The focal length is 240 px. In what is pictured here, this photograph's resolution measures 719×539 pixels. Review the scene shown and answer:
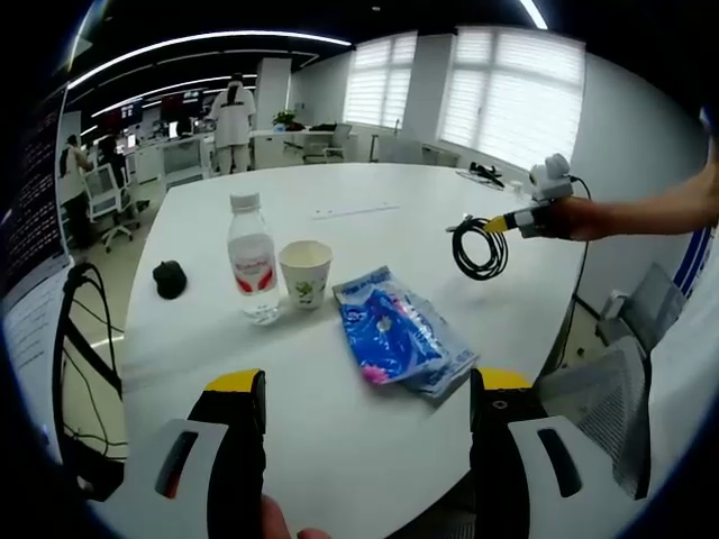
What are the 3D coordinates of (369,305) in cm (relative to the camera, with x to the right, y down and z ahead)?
(0.3, 5.1, 31.8)

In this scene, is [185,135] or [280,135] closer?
[185,135]

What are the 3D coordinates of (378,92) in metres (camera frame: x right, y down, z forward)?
(0.201, -3.136, 3.414)

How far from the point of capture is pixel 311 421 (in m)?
0.207

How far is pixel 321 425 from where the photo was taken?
0.674ft

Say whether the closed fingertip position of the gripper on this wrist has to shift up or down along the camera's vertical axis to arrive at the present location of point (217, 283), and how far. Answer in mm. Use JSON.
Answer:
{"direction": "up", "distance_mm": 24}

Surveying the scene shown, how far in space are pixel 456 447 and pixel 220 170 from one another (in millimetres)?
3093

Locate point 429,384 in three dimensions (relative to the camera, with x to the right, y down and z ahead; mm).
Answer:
(70, 130, 237)

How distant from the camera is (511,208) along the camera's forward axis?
1.038 m

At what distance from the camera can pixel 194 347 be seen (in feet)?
0.797

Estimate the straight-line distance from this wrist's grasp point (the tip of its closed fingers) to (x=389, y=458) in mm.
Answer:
155

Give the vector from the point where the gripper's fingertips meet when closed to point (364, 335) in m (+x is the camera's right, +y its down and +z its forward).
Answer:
(0.000, 0.033, 0.165)

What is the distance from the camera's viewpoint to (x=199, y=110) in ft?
6.578

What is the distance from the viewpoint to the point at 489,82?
1.916 m

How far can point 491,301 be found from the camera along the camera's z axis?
1.335 ft

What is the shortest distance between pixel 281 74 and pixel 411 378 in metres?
6.806

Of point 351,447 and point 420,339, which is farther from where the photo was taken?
point 420,339

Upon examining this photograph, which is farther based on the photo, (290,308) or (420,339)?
(290,308)

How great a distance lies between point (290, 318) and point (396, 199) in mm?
605

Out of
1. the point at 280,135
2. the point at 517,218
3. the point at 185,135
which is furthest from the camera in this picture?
the point at 280,135

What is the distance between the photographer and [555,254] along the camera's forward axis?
2.162 feet

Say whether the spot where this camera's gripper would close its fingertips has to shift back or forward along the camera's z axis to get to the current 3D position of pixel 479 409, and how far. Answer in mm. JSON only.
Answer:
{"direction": "back", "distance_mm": 51}

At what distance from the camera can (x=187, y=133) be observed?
169.0 centimetres

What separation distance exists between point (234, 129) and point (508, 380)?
2923 mm

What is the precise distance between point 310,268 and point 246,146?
285.2cm

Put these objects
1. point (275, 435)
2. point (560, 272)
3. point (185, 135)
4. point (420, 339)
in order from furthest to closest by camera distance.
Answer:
point (185, 135) → point (560, 272) → point (420, 339) → point (275, 435)

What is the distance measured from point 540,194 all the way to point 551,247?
0.569 meters
